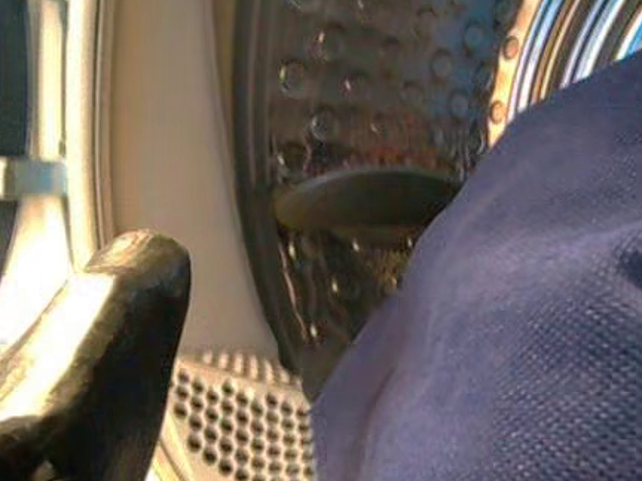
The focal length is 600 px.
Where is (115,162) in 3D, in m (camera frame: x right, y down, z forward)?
(-0.088, -0.033, 0.255)

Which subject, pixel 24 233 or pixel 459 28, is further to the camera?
pixel 459 28

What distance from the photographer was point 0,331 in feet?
0.84

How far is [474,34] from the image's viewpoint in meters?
0.53

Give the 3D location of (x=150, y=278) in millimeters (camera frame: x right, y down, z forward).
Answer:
(-23, 5, 79)

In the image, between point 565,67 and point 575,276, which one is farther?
point 565,67

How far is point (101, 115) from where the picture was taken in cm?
24.6

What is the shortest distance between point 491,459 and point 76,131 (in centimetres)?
22.1

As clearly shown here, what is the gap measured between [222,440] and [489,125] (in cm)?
41.2

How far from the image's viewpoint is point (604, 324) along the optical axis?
6.5 cm

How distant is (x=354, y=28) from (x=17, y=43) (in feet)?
0.84

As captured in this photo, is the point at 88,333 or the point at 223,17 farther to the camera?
the point at 223,17

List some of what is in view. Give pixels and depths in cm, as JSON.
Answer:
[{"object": "navy cloth", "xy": [572, 333], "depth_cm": 6.8}]

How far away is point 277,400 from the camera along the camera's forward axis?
0.885 ft

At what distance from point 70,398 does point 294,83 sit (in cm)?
33.7

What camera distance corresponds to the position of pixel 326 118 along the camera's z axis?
41.2 cm

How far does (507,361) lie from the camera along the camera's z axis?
7.3cm

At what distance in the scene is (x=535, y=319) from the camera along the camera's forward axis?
0.237ft
